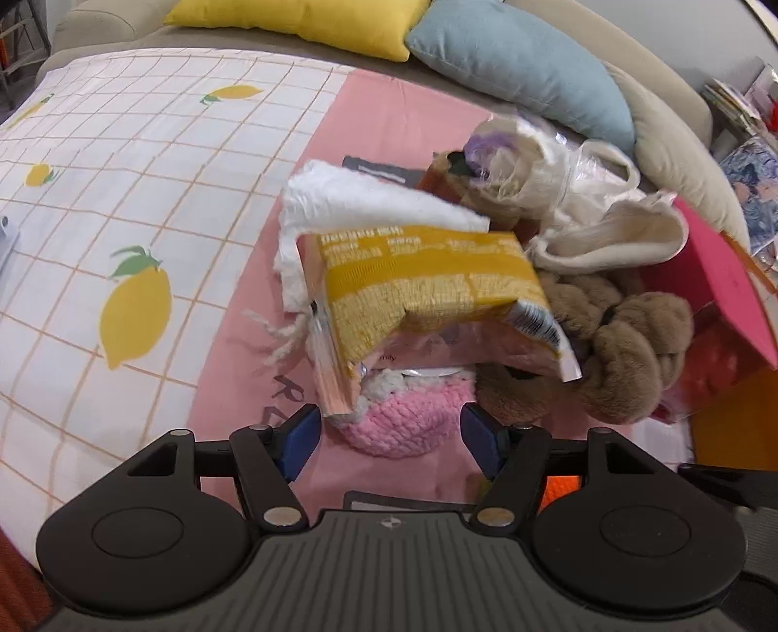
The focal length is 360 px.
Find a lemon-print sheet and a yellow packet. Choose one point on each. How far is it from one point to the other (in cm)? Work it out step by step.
Lemon-print sheet: at (144, 167), depth ≈ 22.2 cm
Yellow packet: at (401, 297), depth ≈ 12.9 cm
Gap across the image ≈ 23.1 cm
Depth gap = 22.2 − 12.9 = 9.3 cm
Distance = √(gap across the image² + depth gap²) = √(23.1² + 9.3²) = 24.9 cm
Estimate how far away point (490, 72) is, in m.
0.415
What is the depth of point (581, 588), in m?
0.038
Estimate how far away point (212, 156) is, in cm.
24.4
